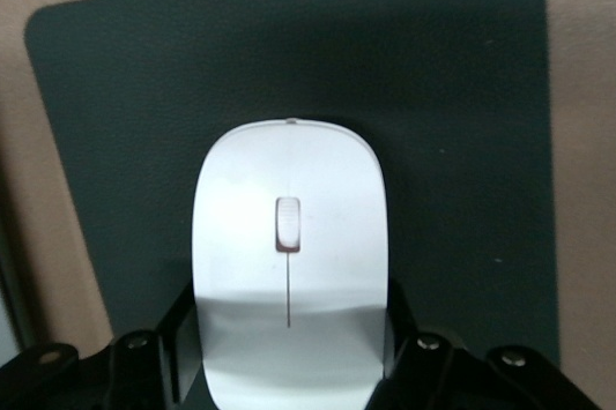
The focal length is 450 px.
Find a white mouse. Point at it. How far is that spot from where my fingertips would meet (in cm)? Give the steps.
Where the fingertips would meet: at (294, 316), depth ≈ 16.4 cm
White mouse: at (291, 228), depth ≈ 13.3 cm
Ahead = object depth − fingertip depth = 13.3 − 16.4 = -3.1 cm
Right of the fingertips ≈ 0.1 cm
Down from the fingertips ≈ -3.8 cm
Total distance = √(ahead² + right² + down²) = √((-3.1)² + 0.1² + (-3.8)²) = 4.9 cm
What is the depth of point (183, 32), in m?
0.14
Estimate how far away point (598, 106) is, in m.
0.14
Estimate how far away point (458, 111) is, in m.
0.14
